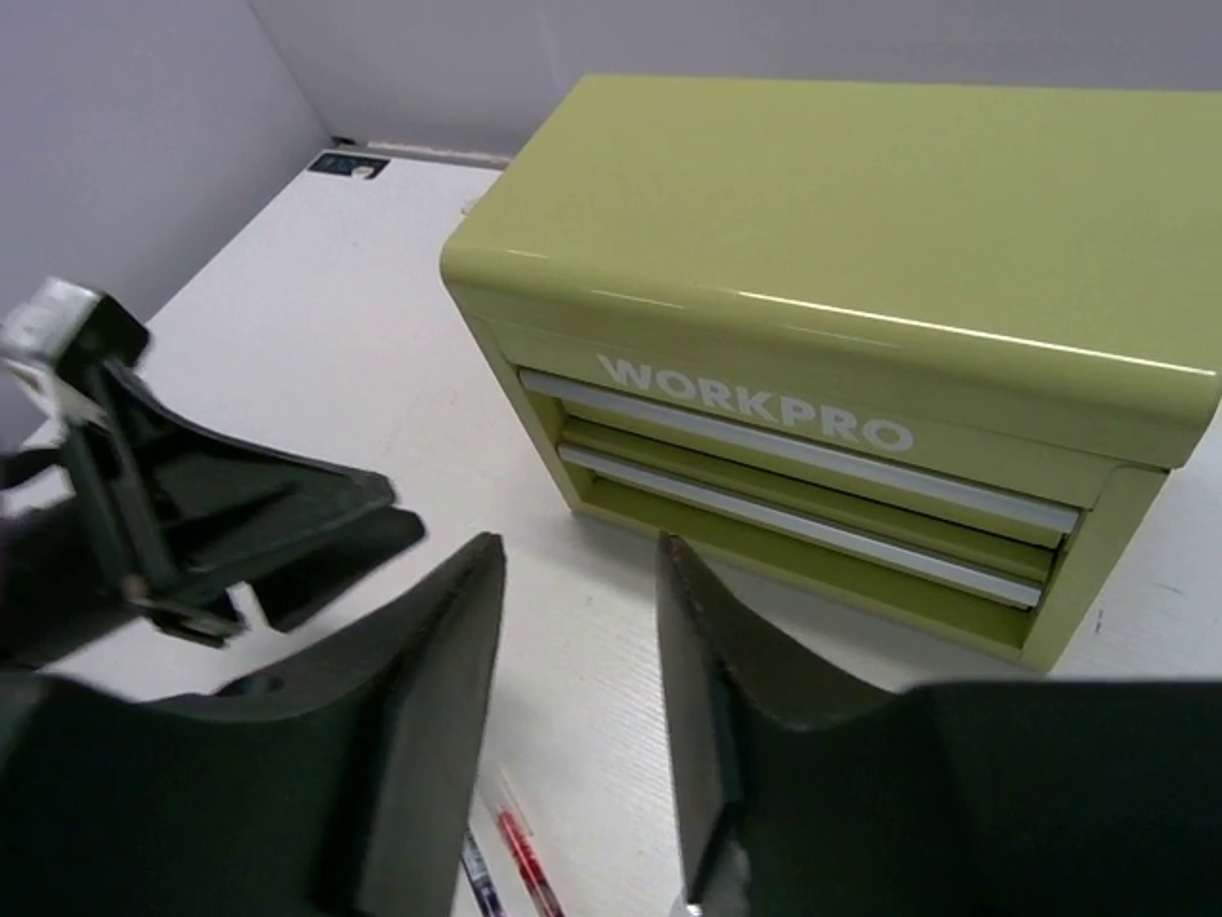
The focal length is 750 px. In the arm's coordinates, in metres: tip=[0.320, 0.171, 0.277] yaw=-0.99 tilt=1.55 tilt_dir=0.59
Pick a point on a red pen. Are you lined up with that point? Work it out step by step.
Red pen: pixel (506, 816)
Where the gripper would land if lowered straight down: (644, 666)
Error right in the image ≈ -0.118 m
Error up in the image ≈ 0.014 m (measured parallel to the ground, though from here the point appears below the landing spot)
Image right, in the arm's axes = (cos(yaw), sin(yaw)) = (cos(-0.99), sin(-0.99)) = (0.549, -0.836)
Image up, in the arm's axes = (-sin(yaw), cos(yaw)) = (0.836, 0.549)
Move = error right × image right + error up × image up = -0.118 × (0.549, -0.836) + 0.014 × (0.836, 0.549) = (-0.053, 0.106) m
Target = tip + move = (0.320, 0.171) + (-0.053, 0.106) = (0.267, 0.277) m
Length of the move = √((-0.053)² + 0.106²) = 0.119 m
Lined up (within 0.02 m)? 0.119 ≥ 0.02, so no
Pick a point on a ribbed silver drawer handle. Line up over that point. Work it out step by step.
Ribbed silver drawer handle: pixel (1003, 505)
Where the gripper would land if lowered straight down: (644, 666)
Error right in the image ≈ 0.119 m
Error up in the image ≈ 0.077 m
Image right, in the arm's axes = (cos(yaw), sin(yaw)) = (cos(-0.99), sin(-0.99)) = (0.549, -0.836)
Image up, in the arm's axes = (-sin(yaw), cos(yaw)) = (0.836, 0.549)
Move = error right × image right + error up × image up = 0.119 × (0.549, -0.836) + 0.077 × (0.836, 0.549) = (0.130, -0.057) m
Target = tip + move = (0.320, 0.171) + (0.130, -0.057) = (0.450, 0.114) m
Length of the move = √(0.130² + (-0.057)²) = 0.142 m
Lined up before moving (within 0.02 m)? 0.142 ≥ 0.02, so no
